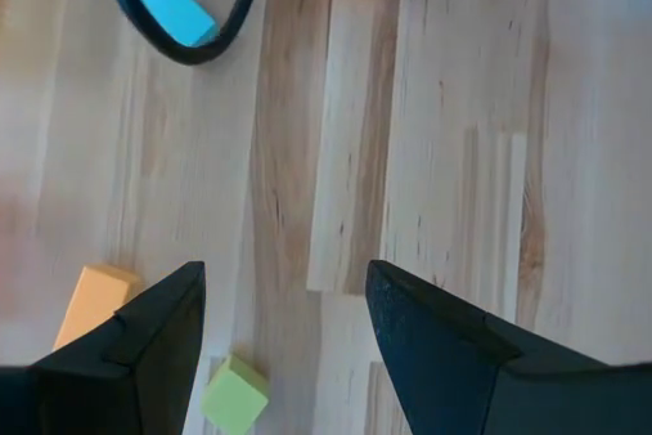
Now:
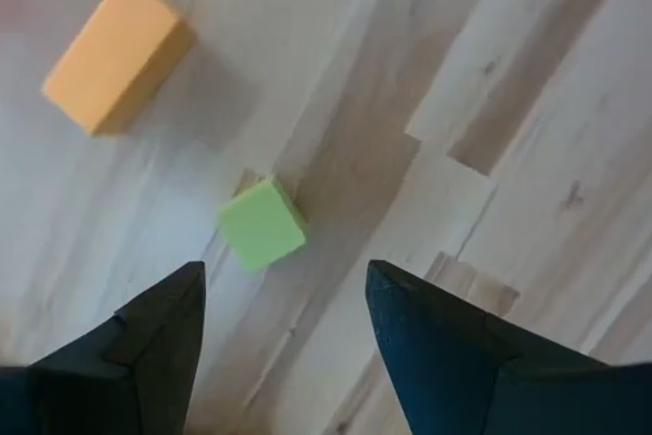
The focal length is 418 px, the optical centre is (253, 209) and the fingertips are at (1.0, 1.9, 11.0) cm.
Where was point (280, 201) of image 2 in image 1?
[240, 378]
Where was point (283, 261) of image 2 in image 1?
[258, 421]
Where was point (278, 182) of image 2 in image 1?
[235, 359]
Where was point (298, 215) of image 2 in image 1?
[259, 379]
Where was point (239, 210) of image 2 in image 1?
[215, 394]
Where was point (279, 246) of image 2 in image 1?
[251, 413]
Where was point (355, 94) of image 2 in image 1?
[264, 277]
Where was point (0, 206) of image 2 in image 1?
out of view
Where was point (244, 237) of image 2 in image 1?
[225, 415]
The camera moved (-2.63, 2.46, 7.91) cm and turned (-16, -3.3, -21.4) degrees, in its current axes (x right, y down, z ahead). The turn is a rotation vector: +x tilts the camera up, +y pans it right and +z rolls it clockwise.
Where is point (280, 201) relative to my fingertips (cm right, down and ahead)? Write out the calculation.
In image 1: (240, 378)
Lens distortion: small
Corrected for the turn = (240, 378) rotated by (16, 3.3, 21.4) degrees = (228, 245)
Disparity in x = 228 - 280 = -52 px
Pixels from centre = 228 - 253 = -25 px
Depth = (focal length · move right - pixels from centre · move ahead) / disparity = (418 · (-2.63) - (-25) · 7.91) / (-52) = (-1099.34 - (-197.75)) / (-52) = -901.59 / (-52) = 17.3 cm
Right of the camera = (x - centre x) · depth / focal length = (280 - 253) · 17.3 / 418 = 1.1 cm
Down from the camera = (y - centre y) · depth / focal length = (201 - 209) · 17.3 / 418 = -0.3 cm
Offset = (right, down, depth) - fingertips = (1.1, -0.3, 17.3) - (1.0, 1.9, 11.0) = (0.1, -2.2, 6.3) cm
Would closing now pinch that exact spot? no
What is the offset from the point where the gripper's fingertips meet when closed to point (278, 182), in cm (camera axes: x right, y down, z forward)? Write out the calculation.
In image 1: (235, 359)
Lens distortion: small
Corrected for the turn = (235, 359) rotated by (16, 3.3, 21.4) degrees = (229, 227)
Disparity in x = 229 - 278 = -49 px
Pixels from centre = 229 - 253 = -24 px
Depth = (focal length · move right - pixels from centre · move ahead) / disparity = (418 · (-2.63) - (-24) · 7.91) / (-49) = (-1099.34 - (-189.84)) / (-49) = -909.5 / (-49) = 18.6 cm
Right of the camera = (x - centre x) · depth / focal length = (278 - 253) · 18.6 / 418 = 1.1 cm
Down from the camera = (y - centre y) · depth / focal length = (182 - 209) · 18.6 / 418 = -1.2 cm
Offset = (right, down, depth) - fingertips = (1.1, -1.2, 18.6) - (1.0, 1.9, 11.0) = (0.1, -3.1, 7.6) cm
Would closing now pinch that exact spot? no
